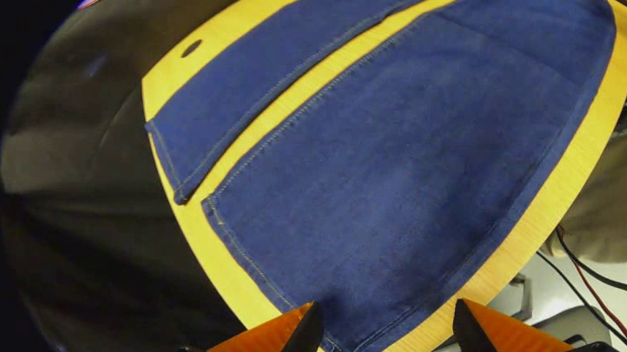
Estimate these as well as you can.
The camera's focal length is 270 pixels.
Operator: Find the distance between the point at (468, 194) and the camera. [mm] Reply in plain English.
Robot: The distance between the lens and the point at (468, 194) is 147 mm.
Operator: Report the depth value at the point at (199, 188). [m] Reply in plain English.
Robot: Relative to the camera, the point at (199, 188) sits at a depth of 0.257 m.
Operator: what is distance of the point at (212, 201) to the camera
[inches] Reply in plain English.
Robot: The camera sees the point at (212, 201) at a depth of 9.4 in.
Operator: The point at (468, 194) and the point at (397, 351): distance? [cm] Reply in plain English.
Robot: As the crow flies, the point at (468, 194) to the point at (397, 351) is 13.3 cm.
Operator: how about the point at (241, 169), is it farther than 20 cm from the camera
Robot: Yes.
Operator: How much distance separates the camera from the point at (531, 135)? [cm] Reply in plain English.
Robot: The point at (531, 135) lies at roughly 14.0 cm from the camera.
